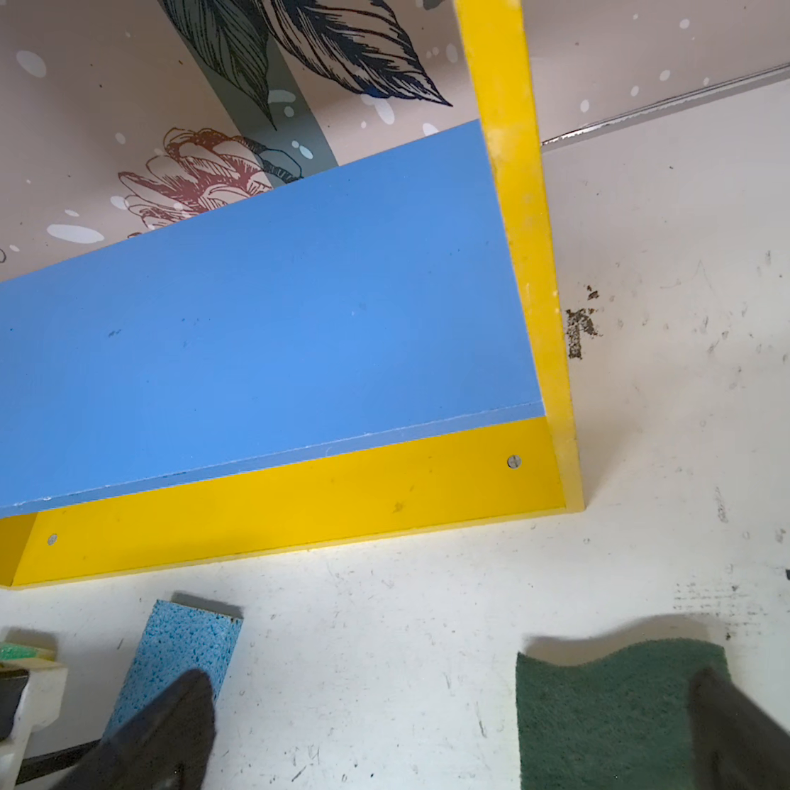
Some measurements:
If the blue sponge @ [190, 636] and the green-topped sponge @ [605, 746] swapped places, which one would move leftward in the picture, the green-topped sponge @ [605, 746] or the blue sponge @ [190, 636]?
The green-topped sponge

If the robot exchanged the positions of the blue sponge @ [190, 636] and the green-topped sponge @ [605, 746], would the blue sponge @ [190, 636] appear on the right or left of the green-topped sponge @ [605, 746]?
Right

